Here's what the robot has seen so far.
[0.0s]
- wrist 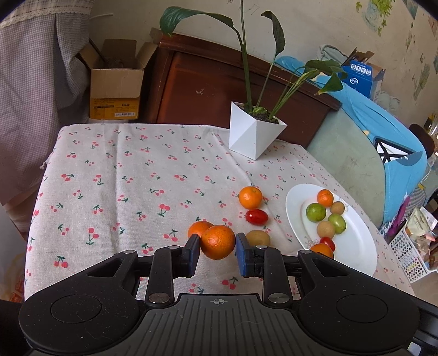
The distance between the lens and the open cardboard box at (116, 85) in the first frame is 37.5cm.
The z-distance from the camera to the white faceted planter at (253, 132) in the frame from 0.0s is 34.3cm.
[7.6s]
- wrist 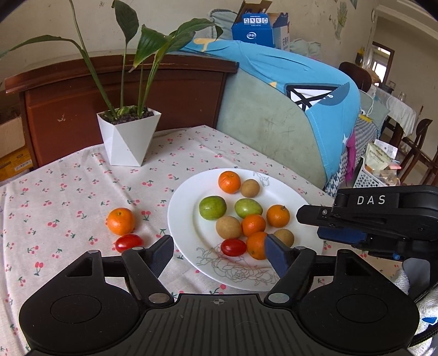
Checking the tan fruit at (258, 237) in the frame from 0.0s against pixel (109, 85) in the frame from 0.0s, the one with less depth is the tan fruit at (258, 237) in the frame from 0.0s.
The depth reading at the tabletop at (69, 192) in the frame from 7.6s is 24.1cm.
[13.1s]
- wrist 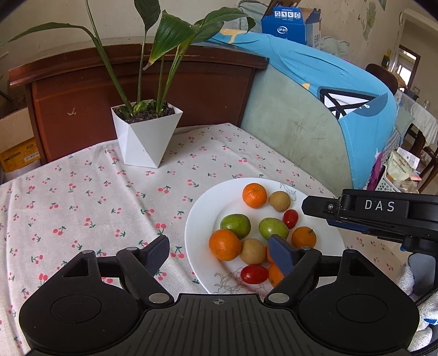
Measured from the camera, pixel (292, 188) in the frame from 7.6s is 34.5cm away.
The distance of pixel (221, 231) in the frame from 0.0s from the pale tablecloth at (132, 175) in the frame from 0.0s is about 15.6cm.
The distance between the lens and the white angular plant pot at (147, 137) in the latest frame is 25.7cm.
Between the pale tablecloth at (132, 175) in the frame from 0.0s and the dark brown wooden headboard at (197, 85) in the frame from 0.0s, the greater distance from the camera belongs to the dark brown wooden headboard.
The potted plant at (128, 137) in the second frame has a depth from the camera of 27.8cm.
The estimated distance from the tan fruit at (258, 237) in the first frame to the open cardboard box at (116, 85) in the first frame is 42.8cm.
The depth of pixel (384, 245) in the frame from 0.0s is 32.6cm.
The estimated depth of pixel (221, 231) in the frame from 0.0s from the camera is 14.8cm.
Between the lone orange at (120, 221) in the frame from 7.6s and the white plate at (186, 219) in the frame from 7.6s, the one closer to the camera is the lone orange.
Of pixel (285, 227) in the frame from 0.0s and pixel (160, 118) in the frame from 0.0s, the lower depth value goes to pixel (285, 227) in the frame from 0.0s.
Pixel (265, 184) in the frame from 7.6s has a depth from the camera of 32.2cm.
